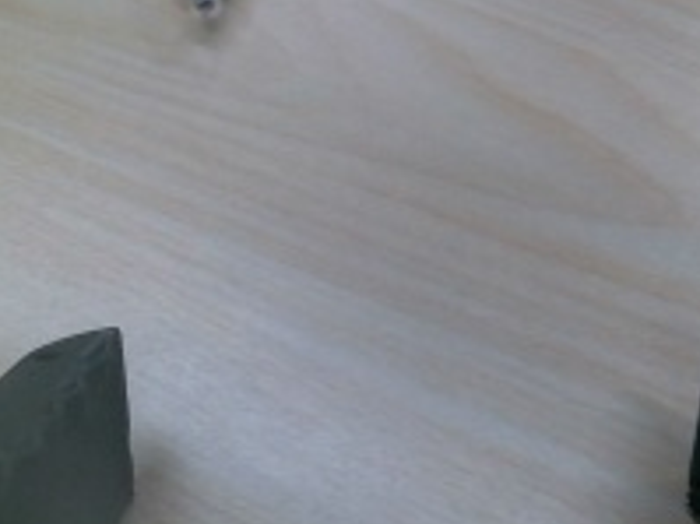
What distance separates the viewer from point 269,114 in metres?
0.138

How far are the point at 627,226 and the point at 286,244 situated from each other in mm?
55

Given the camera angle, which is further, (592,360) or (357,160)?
(357,160)

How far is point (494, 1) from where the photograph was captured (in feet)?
0.503

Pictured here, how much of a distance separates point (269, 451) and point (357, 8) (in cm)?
9.0

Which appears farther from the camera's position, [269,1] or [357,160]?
[269,1]

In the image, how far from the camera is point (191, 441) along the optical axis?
10.5cm

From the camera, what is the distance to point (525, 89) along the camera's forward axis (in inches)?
5.54

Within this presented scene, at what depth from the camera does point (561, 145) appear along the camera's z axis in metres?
0.133

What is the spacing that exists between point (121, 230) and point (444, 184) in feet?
0.176

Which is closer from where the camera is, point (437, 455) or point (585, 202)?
point (437, 455)

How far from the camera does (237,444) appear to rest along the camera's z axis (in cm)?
10.5

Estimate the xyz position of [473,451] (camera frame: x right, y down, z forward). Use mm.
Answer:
(17, 26, 104)

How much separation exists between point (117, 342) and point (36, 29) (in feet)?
0.287

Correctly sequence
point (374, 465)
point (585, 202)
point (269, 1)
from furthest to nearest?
point (269, 1)
point (585, 202)
point (374, 465)

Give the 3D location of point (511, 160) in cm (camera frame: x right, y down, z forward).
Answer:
(2.7, -1.7, 13.2)

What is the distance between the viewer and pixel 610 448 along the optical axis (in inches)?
4.10

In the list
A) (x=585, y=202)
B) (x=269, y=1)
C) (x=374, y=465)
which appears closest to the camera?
(x=374, y=465)

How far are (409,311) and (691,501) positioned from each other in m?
0.047

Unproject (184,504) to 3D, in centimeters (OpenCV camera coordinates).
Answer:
(-2.2, 3.3, 10.0)

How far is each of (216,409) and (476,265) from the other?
4.6 cm

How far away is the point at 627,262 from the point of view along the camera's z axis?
0.395 ft

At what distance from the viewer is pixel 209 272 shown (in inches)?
4.72
